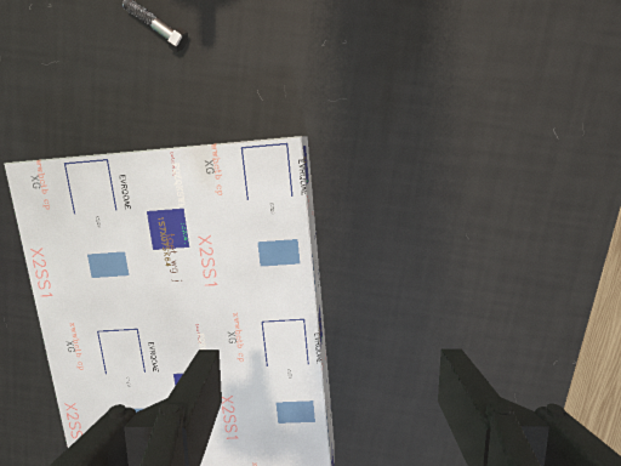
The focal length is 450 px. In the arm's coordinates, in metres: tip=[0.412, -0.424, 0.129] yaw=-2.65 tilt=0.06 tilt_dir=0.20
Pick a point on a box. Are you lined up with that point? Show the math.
Box: at (183, 288)
Spot straight below the gripper: (333, 268)
Offset right in the image ~ -0.087 m
Offset up in the image ~ 0.002 m
Image right, in the arm's axes = (cos(yaw), sin(yaw)) = (cos(-2.65), sin(-2.65)) = (-0.882, -0.472)
Image up, in the arm's axes = (-sin(yaw), cos(yaw)) = (0.472, -0.882)
Move = offset right * image right + offset up * image up = -0.087 * (-0.882, -0.472) + 0.002 * (0.472, -0.882) = (0.078, 0.039) m
Goal = tip + move = (0.412, -0.424) + (0.078, 0.039) = (0.490, -0.385) m
Length of the move = sqrt(0.078**2 + 0.039**2) = 0.087 m
Lined up (within 0.02 m)? 0.087 >= 0.02, so no
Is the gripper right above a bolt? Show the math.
Bolt: at (158, 26)
Spot straight below the gripper: (333, 268)
Offset right in the image ~ -0.108 m
Offset up in the image ~ 0.155 m
Image right, in the arm's axes = (cos(yaw), sin(yaw)) = (cos(-2.65), sin(-2.65)) = (-0.882, -0.472)
Image up, in the arm's axes = (-sin(yaw), cos(yaw)) = (0.472, -0.882)
Move = offset right * image right + offset up * image up = -0.108 * (-0.882, -0.472) + 0.155 * (0.472, -0.882) = (0.168, -0.086) m
Goal = tip + move = (0.412, -0.424) + (0.168, -0.086) = (0.580, -0.510) m
Length of the move = sqrt(0.168**2 + (-0.086)**2) = 0.189 m
Lined up (within 0.02 m)? 0.189 >= 0.02, so no
